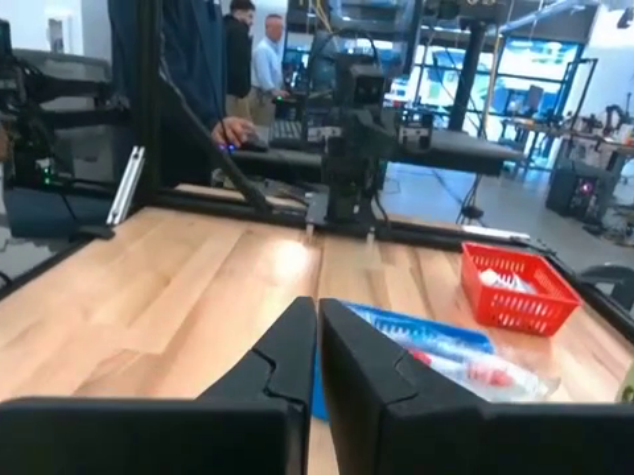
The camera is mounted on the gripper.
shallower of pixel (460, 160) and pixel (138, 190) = Pixel (138, 190).
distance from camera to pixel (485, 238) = 82.5 cm.
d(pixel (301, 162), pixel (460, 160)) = 39.8 cm.
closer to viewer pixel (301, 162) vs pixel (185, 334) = Pixel (185, 334).
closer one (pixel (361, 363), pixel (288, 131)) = Pixel (361, 363).
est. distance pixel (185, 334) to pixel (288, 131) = 94.2 cm.
